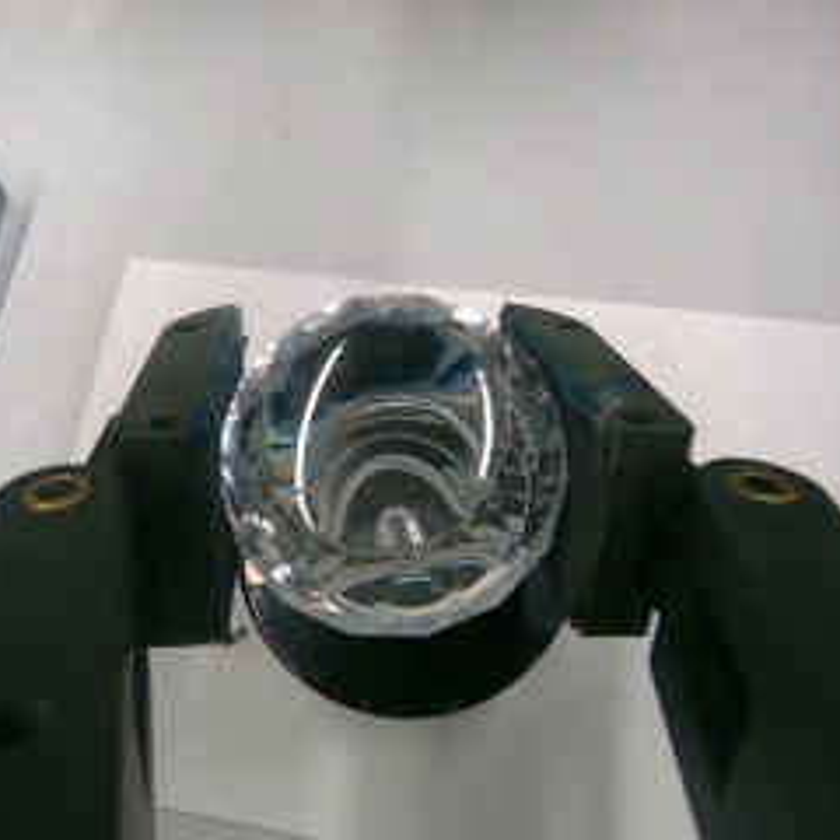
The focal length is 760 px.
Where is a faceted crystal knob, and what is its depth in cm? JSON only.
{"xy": [390, 446], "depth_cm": 9.3}
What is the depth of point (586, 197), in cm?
16.0
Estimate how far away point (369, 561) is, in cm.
8.5
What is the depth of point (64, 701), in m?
0.053
